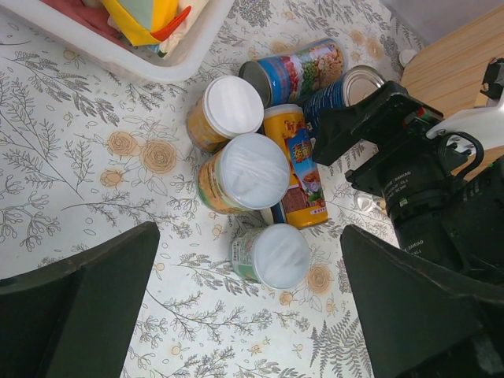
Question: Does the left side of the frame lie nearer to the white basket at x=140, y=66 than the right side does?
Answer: yes

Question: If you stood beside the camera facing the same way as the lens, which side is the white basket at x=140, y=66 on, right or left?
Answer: left

